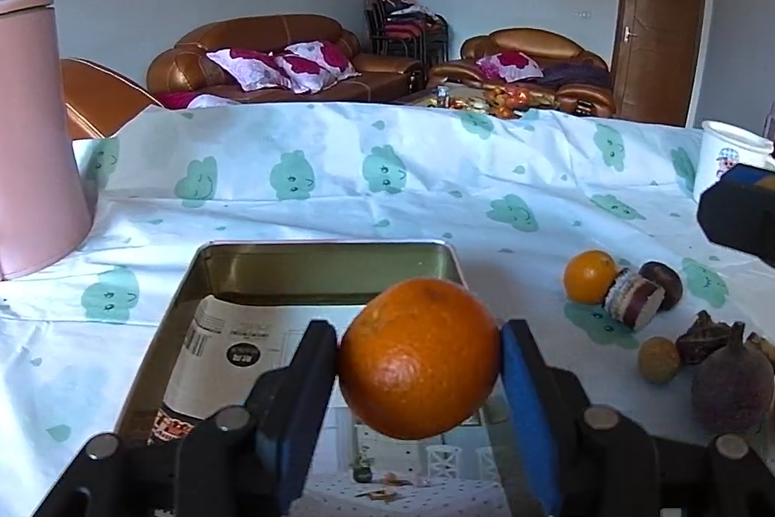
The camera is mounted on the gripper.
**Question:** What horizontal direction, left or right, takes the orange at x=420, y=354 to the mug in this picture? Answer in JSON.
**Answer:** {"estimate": "right"}

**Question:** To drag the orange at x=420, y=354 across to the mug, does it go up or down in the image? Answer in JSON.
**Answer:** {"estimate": "up"}

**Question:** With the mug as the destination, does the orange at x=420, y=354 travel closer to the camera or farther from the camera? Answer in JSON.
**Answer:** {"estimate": "farther"}

